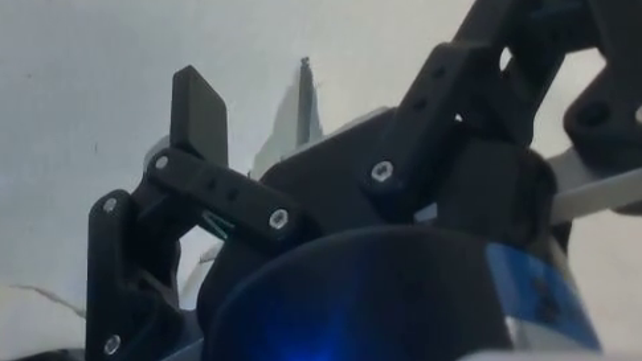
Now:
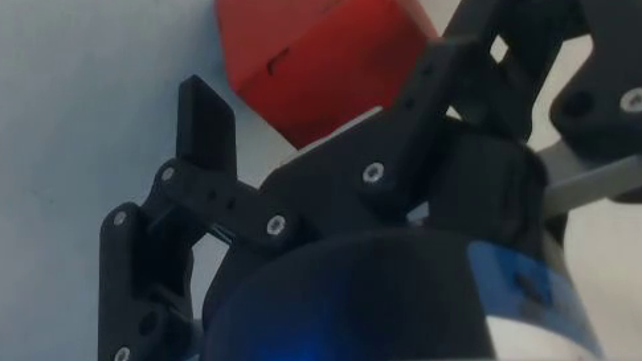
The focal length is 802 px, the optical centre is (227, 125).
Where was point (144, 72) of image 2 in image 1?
out of view
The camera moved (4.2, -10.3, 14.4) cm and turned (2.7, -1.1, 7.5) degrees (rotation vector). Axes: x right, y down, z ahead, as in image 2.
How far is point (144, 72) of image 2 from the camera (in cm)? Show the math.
Match in image 1: out of view, so can't triangulate
Estimated depth ≈ 27.5 cm
